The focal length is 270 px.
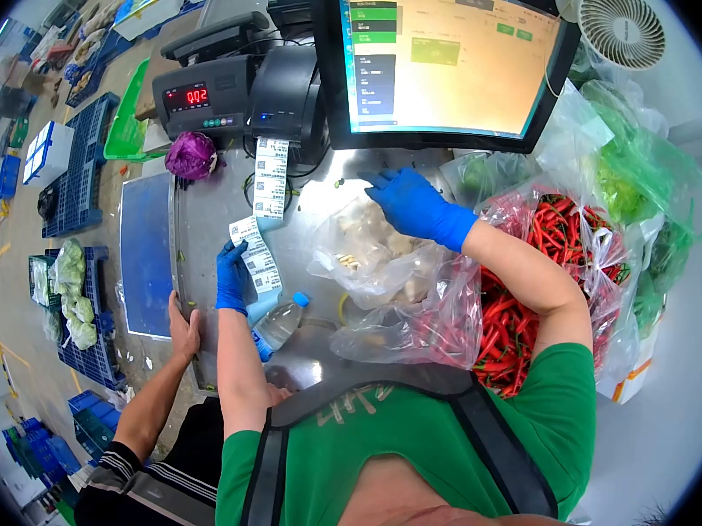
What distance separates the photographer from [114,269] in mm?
1358

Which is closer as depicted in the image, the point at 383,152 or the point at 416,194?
the point at 416,194

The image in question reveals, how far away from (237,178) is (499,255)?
52.5 cm

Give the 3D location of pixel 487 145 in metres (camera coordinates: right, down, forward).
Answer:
(0.271, -0.232, 0.450)

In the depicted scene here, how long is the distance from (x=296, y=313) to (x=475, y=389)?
0.376m

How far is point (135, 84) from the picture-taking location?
3.266ft

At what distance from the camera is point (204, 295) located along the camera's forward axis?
0.554 m

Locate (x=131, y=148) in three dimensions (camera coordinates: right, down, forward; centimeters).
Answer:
(-131.5, -69.0, 110.9)

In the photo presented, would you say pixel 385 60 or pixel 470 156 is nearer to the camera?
pixel 385 60

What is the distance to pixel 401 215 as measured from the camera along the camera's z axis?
362mm

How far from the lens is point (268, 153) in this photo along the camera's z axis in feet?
1.480

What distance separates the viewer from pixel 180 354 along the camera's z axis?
48.9 centimetres

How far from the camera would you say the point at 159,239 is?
77.1 centimetres

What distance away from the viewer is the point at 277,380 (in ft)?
1.886

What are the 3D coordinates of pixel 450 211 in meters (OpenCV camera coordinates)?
(0.129, -0.066, 0.329)

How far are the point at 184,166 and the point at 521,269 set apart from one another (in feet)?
2.005

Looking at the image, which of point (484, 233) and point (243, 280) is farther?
point (243, 280)

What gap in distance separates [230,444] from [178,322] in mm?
352

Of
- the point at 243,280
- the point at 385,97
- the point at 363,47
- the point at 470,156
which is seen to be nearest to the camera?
the point at 363,47

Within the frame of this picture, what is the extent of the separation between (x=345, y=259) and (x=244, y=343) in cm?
22.7

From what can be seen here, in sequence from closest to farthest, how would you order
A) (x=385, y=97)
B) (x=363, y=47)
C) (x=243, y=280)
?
(x=363, y=47) → (x=385, y=97) → (x=243, y=280)

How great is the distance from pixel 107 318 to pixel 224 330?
176.6 cm

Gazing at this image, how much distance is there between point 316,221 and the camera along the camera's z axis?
0.536 m
